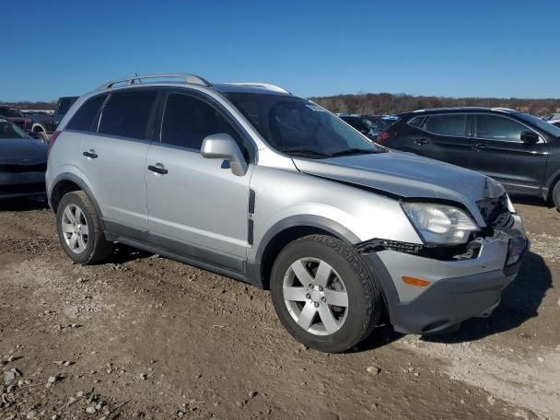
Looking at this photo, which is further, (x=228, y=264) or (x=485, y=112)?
(x=485, y=112)

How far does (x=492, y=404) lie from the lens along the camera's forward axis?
8.75 feet

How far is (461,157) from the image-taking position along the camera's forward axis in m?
8.20

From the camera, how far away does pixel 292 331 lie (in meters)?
3.30

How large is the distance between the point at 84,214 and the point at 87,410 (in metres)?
2.57

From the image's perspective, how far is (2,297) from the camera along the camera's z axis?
160 inches

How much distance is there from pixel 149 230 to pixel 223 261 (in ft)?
2.92

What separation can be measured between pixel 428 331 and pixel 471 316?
0.95 ft

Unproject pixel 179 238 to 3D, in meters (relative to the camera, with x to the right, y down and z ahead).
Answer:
(-0.83, 0.23, 3.92)

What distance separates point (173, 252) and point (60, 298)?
1.04 m

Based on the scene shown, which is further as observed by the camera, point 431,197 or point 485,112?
point 485,112

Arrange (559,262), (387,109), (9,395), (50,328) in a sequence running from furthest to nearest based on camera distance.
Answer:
(387,109), (559,262), (50,328), (9,395)

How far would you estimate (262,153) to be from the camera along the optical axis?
345cm

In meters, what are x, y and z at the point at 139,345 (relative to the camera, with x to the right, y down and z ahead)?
(-0.96, 0.93, 3.26)

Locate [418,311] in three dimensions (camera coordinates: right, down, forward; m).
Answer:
(0.82, 0.60, 2.84)

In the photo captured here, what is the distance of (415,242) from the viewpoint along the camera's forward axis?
2759 millimetres

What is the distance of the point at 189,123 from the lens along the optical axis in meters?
3.98

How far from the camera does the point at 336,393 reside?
2.75 meters

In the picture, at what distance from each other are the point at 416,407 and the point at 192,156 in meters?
2.40

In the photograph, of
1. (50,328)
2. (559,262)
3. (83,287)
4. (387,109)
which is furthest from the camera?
(387,109)

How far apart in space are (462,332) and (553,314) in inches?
36.1

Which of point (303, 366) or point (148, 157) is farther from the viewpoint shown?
point (148, 157)

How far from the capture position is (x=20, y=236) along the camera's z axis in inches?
236
